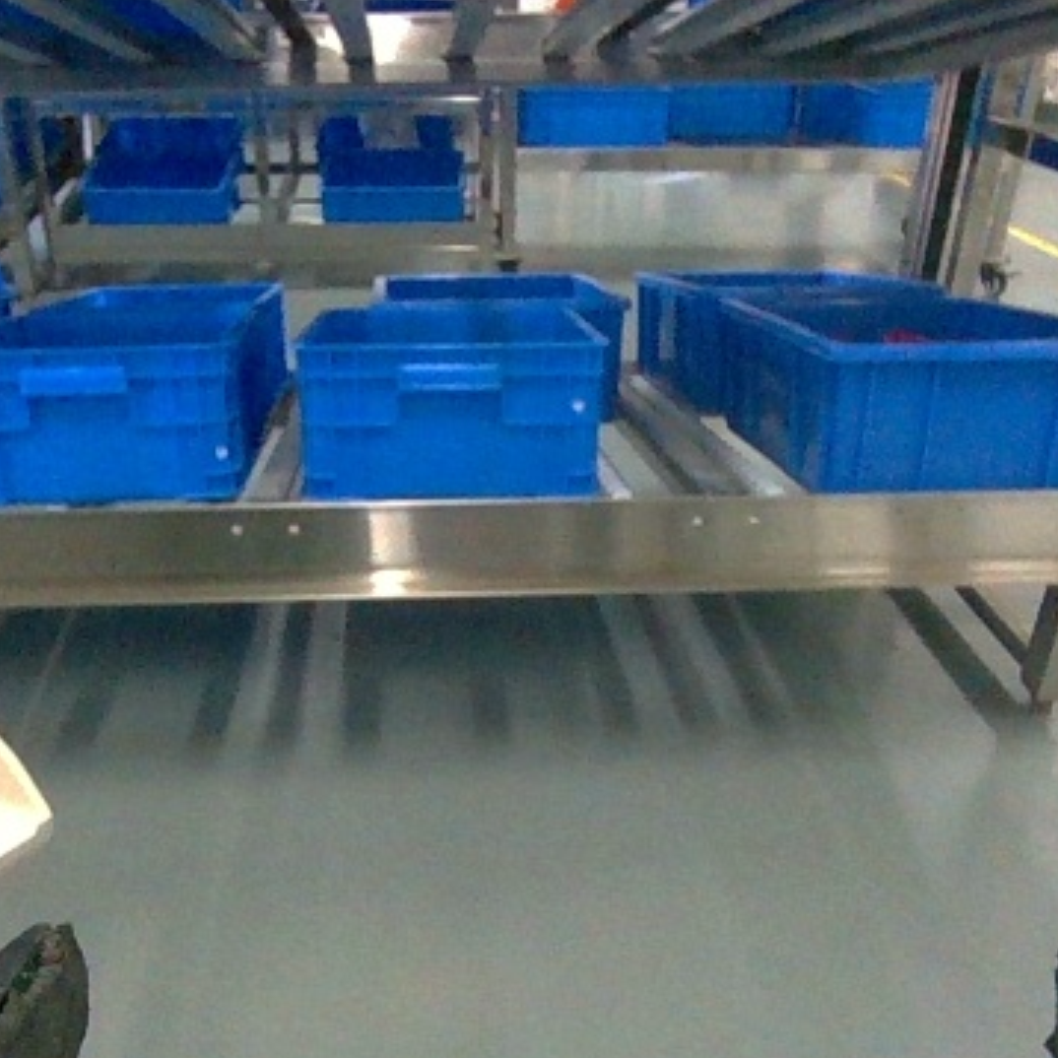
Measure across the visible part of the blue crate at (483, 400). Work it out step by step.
Actual span ≈ 29.5 cm
Edges: (302, 400), (598, 400)
Span in the image = 598 − 302 = 296 px
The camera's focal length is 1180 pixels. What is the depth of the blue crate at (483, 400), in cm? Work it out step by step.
Distance from the camera = focal length × actual span ÷ span in the image = 1180 × 29.5 ÷ 296 = 117.6 cm
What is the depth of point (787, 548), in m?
1.199
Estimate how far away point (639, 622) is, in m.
1.731
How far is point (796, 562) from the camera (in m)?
1.208
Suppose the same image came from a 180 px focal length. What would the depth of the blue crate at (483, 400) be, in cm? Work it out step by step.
Distance from the camera = focal length × actual span ÷ span in the image = 180 × 29.5 ÷ 296 = 17.9 cm
